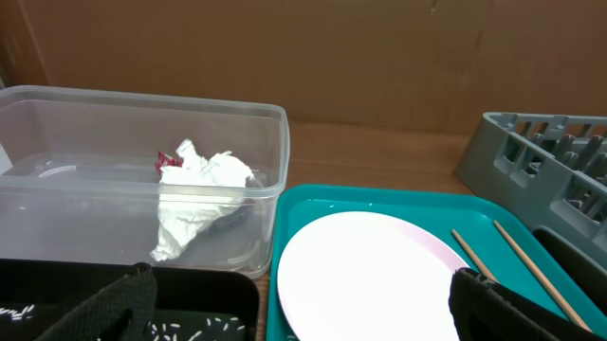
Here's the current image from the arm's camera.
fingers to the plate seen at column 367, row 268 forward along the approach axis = 16.0 centimeters
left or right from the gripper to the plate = right
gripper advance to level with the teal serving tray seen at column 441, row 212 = 26.7 centimeters
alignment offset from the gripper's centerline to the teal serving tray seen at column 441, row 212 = 18.0 centimeters to the right / 15.3 centimeters down
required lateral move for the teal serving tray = right
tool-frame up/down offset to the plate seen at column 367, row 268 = 14.7 centimeters down
